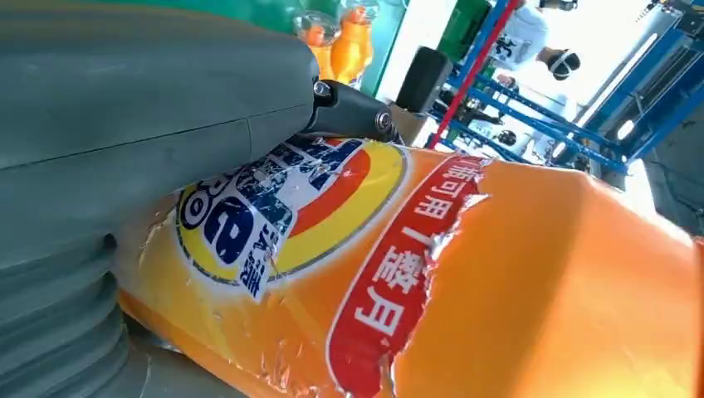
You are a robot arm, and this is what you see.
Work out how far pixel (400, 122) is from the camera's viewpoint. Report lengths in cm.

~107 cm.

